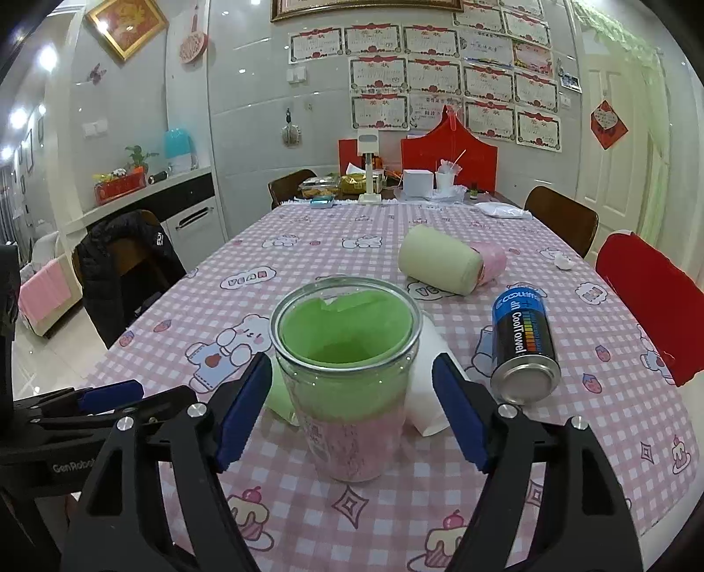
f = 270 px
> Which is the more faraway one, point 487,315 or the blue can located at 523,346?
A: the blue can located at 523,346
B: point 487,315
B
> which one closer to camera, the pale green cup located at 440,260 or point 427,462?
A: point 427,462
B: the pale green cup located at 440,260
A
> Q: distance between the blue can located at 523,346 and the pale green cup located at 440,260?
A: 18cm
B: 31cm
A
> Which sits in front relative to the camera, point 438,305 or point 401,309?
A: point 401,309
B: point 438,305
A
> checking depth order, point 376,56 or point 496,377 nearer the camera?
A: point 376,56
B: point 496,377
B
